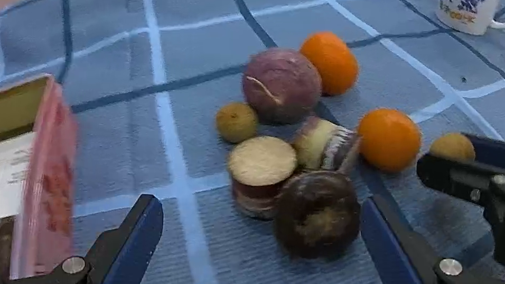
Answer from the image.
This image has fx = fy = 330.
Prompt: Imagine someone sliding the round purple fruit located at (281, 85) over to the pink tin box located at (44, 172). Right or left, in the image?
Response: Left.

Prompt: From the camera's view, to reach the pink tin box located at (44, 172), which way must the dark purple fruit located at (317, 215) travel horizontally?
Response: Left.

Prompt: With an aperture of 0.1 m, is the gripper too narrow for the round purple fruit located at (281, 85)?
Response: No.

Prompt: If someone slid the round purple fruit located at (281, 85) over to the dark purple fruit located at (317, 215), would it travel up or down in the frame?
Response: Down.

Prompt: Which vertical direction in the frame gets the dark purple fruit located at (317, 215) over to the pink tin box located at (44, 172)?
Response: Up.

